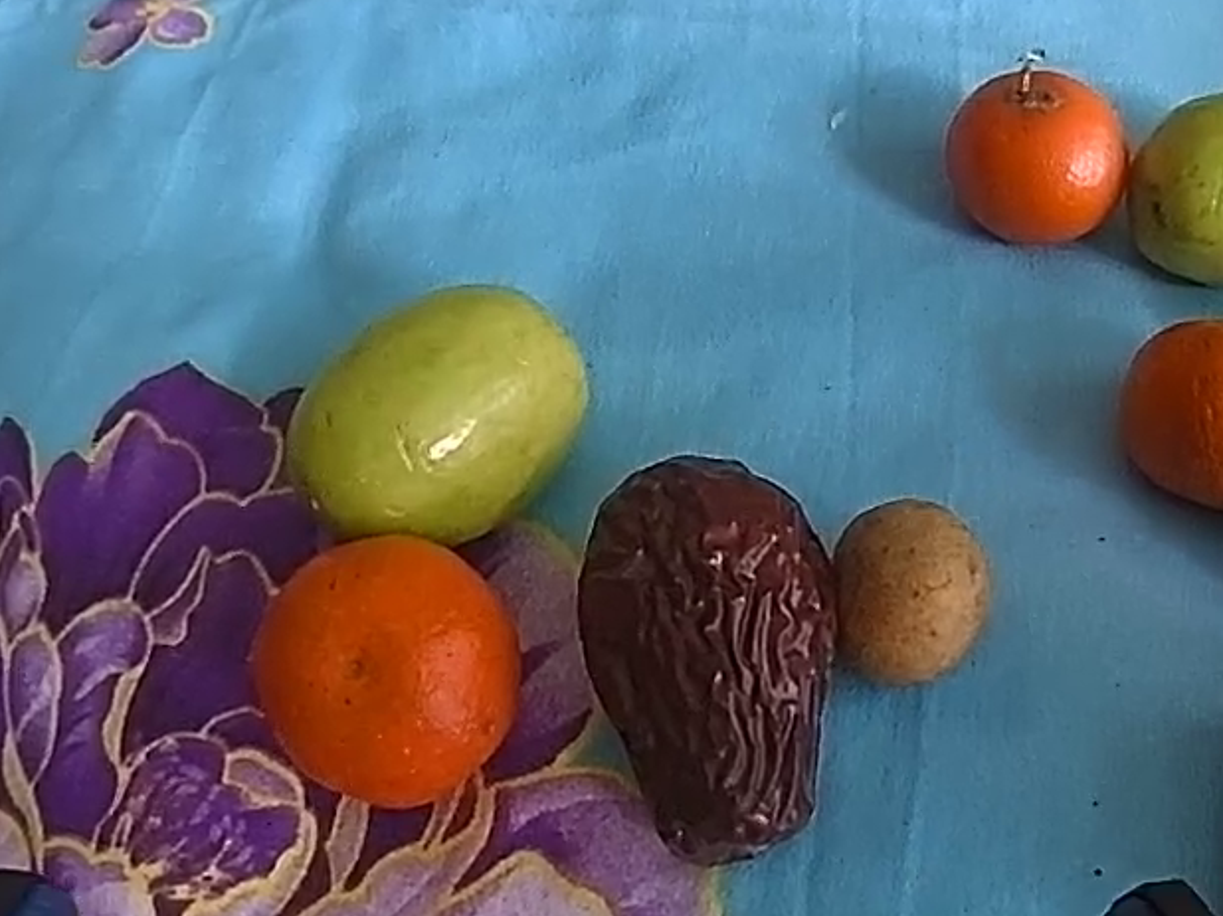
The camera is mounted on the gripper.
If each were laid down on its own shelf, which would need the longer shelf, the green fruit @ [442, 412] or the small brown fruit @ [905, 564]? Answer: the green fruit
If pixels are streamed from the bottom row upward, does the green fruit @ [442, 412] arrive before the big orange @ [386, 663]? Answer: no
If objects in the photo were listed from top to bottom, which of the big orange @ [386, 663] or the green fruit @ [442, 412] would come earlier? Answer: the green fruit
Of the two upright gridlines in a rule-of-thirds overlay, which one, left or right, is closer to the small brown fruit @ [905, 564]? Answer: right
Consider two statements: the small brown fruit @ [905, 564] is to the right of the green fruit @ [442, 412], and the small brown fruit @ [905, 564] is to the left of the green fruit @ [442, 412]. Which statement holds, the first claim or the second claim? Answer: the first claim
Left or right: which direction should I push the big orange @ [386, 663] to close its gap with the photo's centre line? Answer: right
